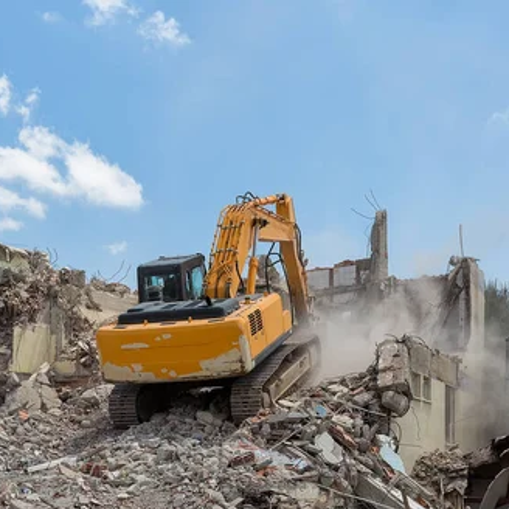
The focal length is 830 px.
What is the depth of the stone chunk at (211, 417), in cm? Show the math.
Endpoints: (195, 415), (223, 422)
Physical span ≈ 33.8 cm
Apparent span = √((223 − 195)² + (422 − 415)²) = 29 px
Distance from the camera = focal length × physical span ÷ apparent span = 830 × 33.8 ÷ 29 = 967.4 cm
